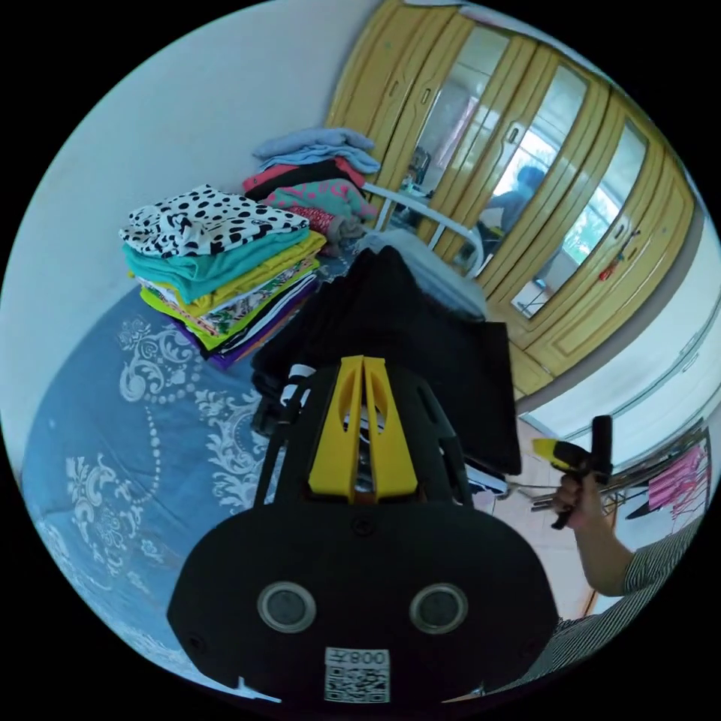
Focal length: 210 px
Find the depth of the surface at (190,344). (in mm) Leave out the unit.
Answer:
508
Tell me how far into the scene the surface at (535,270) sits, measured from the camera. (in mm) Leave out the unit.
Answer:
972
What is the distance between the camera and the surface at (200,214), in mm? Leave out the unit.
Answer:
368
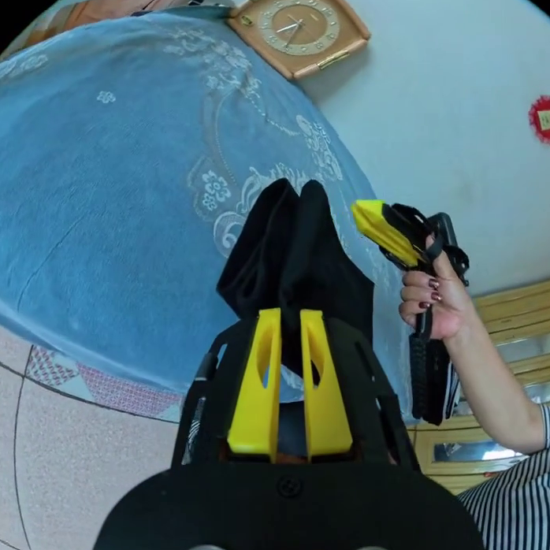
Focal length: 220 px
Find the depth of the surface at (460,213). (in mm) Leave out the unit.
Answer:
1304
Tell me how far into the scene the surface at (464,239) sits, measured from the camera. (in mm) Leave out the unit.
Answer:
1467
What is the distance between the camera and the surface at (168,344), in mm? Leave out the unit.
Answer:
242
